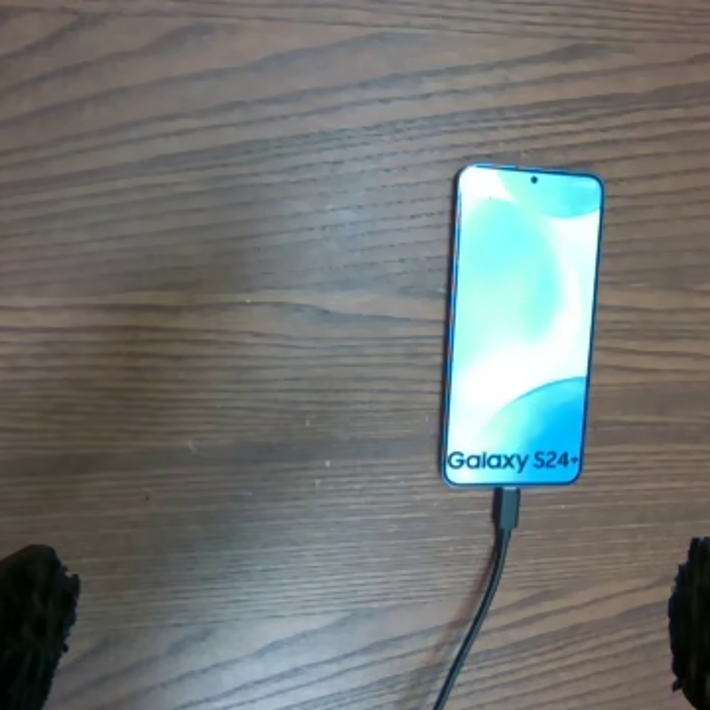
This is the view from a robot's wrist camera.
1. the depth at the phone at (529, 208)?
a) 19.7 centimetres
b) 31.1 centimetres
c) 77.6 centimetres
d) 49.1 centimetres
b)
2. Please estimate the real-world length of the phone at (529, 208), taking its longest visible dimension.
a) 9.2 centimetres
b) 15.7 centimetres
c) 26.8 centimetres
b)
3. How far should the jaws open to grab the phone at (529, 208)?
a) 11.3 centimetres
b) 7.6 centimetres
b)
